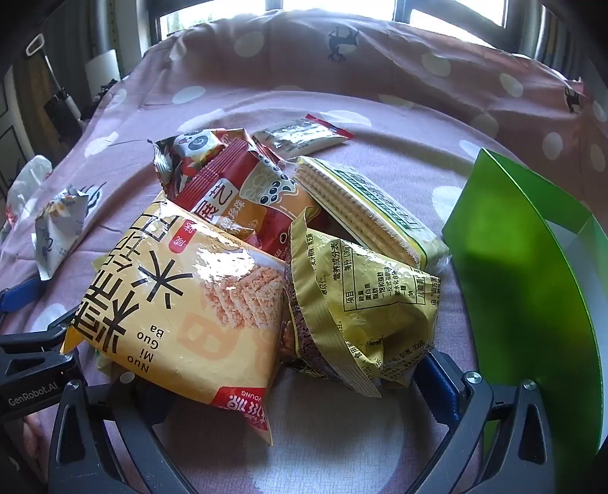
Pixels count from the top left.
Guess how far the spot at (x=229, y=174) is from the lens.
About 121 mm
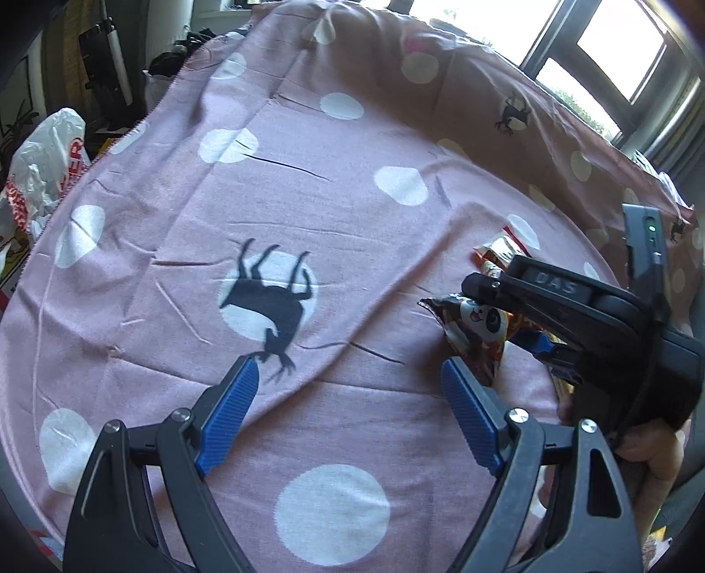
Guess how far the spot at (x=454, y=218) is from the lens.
About 265 mm
